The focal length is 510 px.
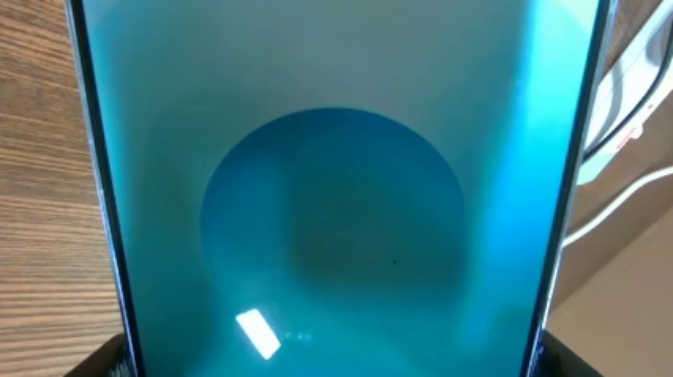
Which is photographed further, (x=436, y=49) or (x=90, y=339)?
(x=90, y=339)

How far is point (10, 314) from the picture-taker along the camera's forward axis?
0.702 ft

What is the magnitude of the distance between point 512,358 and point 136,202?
0.07 meters

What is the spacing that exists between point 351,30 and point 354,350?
0.05 m

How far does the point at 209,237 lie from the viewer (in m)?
0.08

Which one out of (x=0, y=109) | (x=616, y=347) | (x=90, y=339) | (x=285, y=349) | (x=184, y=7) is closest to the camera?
(x=184, y=7)

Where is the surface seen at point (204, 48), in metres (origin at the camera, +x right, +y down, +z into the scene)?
(-0.018, -0.019, 0.068)

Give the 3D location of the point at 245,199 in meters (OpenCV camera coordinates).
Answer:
(-0.014, 0.002, 0.076)

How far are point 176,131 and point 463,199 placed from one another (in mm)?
43

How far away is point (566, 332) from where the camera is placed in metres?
0.77

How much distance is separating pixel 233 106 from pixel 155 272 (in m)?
0.03

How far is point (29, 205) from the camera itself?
0.18m

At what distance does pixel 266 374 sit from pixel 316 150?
4.2 centimetres

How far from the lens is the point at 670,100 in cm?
42.4

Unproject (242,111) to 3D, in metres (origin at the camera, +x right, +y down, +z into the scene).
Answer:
(-0.013, -0.011, 0.071)

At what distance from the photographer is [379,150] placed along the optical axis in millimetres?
74

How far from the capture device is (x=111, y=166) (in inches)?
2.91

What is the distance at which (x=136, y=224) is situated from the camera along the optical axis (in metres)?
0.08

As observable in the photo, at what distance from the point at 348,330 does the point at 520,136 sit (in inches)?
1.62

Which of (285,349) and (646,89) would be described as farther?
(646,89)

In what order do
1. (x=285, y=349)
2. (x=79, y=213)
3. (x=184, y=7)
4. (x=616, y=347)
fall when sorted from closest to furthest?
1. (x=184, y=7)
2. (x=285, y=349)
3. (x=79, y=213)
4. (x=616, y=347)

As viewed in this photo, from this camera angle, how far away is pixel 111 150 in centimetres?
7.3
